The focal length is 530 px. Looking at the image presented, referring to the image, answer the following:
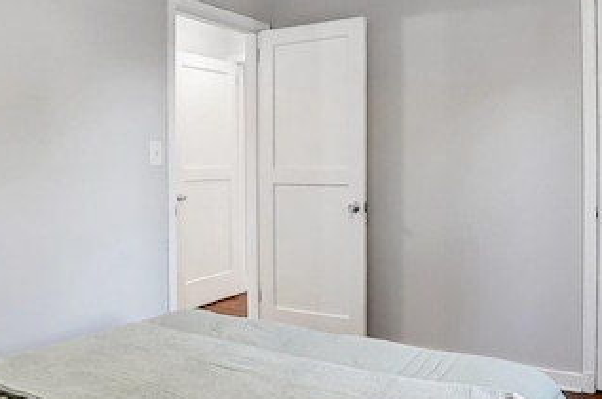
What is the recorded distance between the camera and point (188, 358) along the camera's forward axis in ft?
5.94

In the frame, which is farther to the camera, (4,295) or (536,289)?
(536,289)

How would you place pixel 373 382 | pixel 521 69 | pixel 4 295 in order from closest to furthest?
1. pixel 373 382
2. pixel 4 295
3. pixel 521 69

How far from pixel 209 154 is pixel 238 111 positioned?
58 cm

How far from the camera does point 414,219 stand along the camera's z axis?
129 inches

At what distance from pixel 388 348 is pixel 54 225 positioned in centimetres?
160

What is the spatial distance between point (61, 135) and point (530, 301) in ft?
8.35

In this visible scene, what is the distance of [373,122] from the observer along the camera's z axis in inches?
133

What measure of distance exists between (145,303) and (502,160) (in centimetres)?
210

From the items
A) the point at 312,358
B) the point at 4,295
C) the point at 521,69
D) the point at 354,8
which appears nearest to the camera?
the point at 312,358

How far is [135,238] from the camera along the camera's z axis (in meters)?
2.90

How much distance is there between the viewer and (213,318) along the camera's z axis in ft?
7.54

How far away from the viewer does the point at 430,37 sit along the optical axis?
312 centimetres

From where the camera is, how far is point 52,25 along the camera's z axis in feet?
8.04

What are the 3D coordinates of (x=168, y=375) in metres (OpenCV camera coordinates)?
(-0.38, 0.51, 1.68)

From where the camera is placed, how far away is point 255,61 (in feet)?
12.0

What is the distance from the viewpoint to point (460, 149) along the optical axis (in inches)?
121

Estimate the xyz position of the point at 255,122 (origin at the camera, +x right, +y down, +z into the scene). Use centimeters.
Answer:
(-31, -55, 372)

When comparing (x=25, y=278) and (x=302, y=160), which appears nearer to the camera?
(x=25, y=278)

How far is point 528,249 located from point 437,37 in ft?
4.40

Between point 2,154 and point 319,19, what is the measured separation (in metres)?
2.10

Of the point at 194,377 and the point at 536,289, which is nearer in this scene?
the point at 194,377

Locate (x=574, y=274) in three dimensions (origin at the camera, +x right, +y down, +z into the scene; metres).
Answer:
(1.46, 0.39, 2.80)
